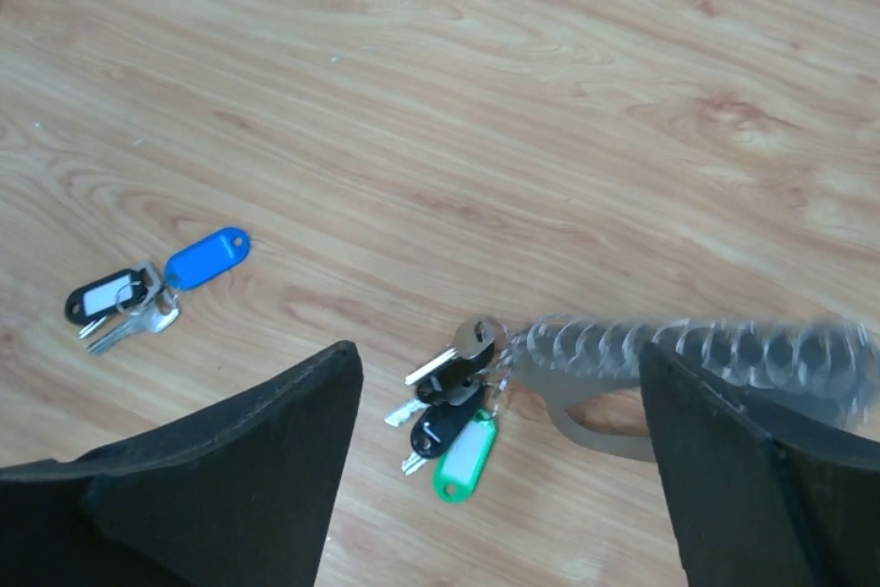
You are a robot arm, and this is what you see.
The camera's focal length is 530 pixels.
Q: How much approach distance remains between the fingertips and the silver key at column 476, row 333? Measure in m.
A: about 0.077 metres
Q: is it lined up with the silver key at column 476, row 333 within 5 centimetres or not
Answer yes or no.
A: no
